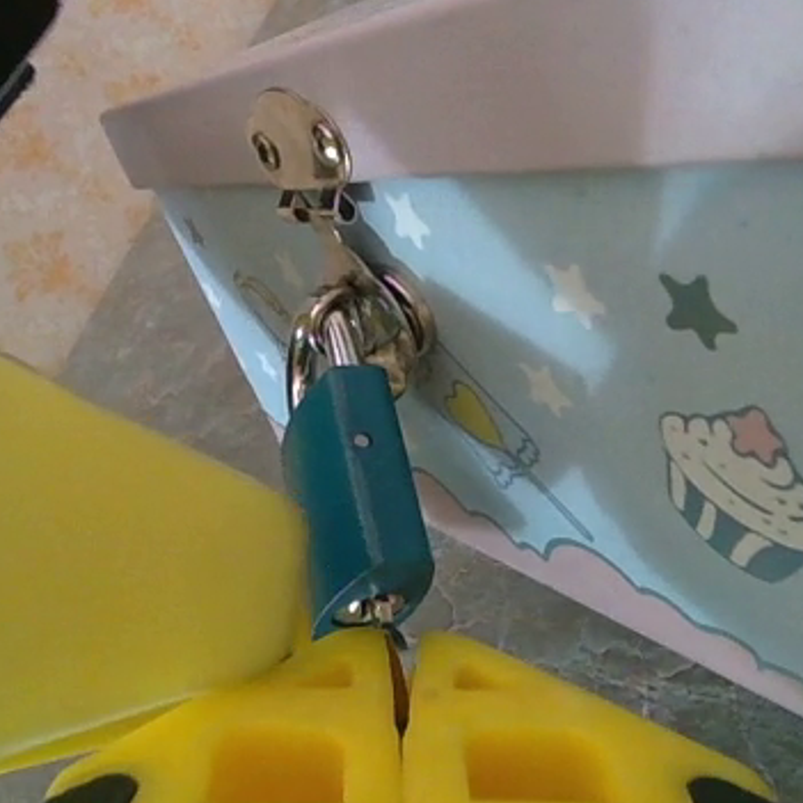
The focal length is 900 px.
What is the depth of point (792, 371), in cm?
6.6
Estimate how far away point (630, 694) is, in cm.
17.7
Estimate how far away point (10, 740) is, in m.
0.065
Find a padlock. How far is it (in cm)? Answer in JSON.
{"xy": [344, 456], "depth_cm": 9.4}
